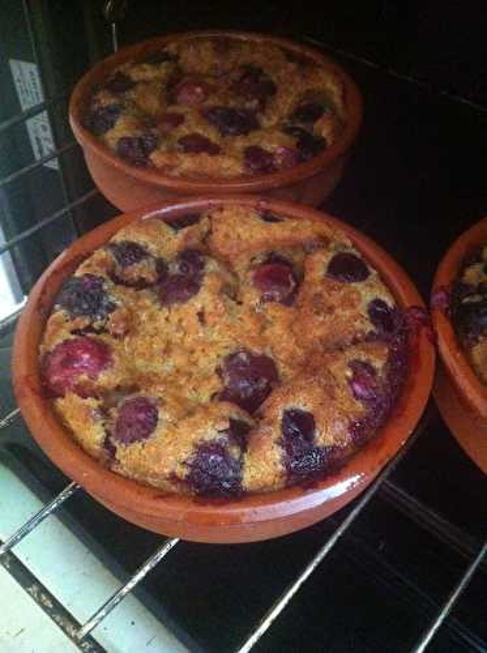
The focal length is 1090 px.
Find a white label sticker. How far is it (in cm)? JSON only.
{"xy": [30, 99], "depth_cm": 56.2}
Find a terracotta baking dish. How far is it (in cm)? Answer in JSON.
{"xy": [197, 509], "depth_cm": 37.8}
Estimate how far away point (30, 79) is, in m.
0.552
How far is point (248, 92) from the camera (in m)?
0.528
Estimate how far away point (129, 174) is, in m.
0.485
